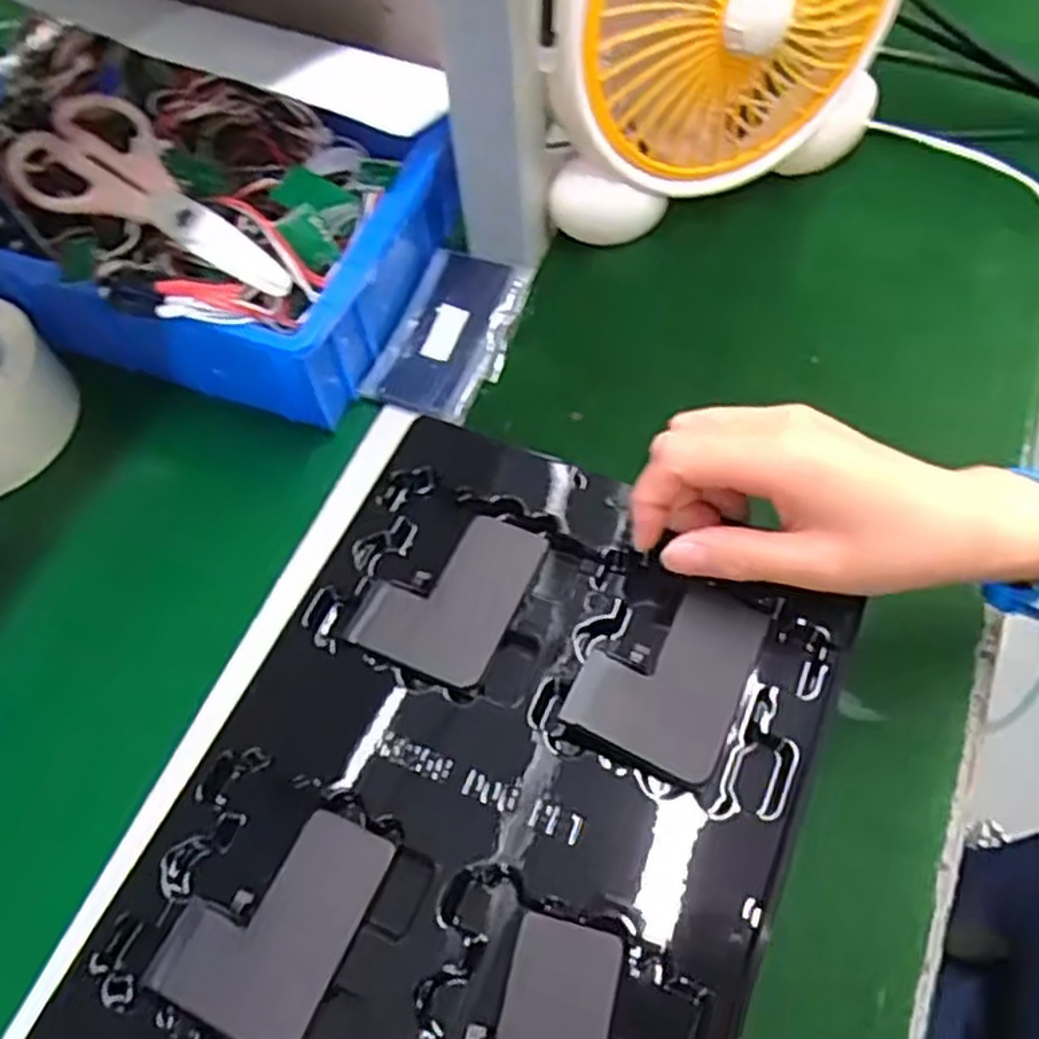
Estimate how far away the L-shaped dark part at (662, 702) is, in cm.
34.3
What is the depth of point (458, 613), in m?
0.365
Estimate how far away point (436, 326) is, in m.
0.505
